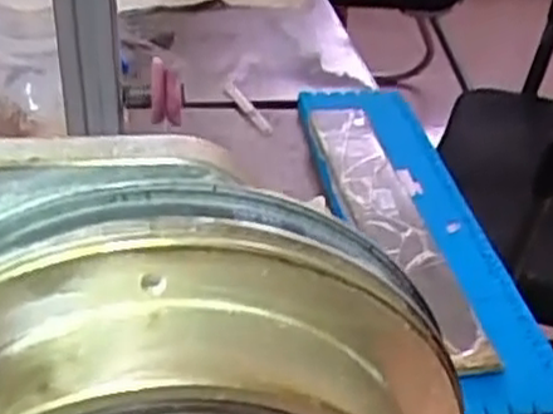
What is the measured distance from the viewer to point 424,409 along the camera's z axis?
179 millimetres

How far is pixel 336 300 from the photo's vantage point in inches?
6.35

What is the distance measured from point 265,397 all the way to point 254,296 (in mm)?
21

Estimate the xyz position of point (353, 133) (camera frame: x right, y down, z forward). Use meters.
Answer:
(0.051, -0.049, 0.590)

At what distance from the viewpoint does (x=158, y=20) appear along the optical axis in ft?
2.432

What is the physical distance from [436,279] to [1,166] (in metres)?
0.330

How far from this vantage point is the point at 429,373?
173mm

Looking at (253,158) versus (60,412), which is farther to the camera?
(253,158)

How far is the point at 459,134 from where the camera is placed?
44.83 inches

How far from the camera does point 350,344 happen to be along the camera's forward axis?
0.550 ft

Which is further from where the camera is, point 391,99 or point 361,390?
point 391,99

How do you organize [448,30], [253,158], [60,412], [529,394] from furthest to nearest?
[448,30]
[253,158]
[529,394]
[60,412]

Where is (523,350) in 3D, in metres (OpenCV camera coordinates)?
(0.120, 0.070, 0.427)

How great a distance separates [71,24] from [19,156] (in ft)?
0.519

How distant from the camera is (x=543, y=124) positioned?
115.5cm

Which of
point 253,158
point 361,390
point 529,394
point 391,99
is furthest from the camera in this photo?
point 391,99

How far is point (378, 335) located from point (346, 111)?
1.468 feet

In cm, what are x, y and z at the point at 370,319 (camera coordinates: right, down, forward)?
(1.7, 2.1, 16.5)

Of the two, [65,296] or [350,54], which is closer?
[65,296]

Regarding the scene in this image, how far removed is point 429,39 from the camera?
6.079 feet

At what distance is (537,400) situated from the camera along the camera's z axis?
1.322 ft

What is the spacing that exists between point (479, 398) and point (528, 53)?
2.109 metres
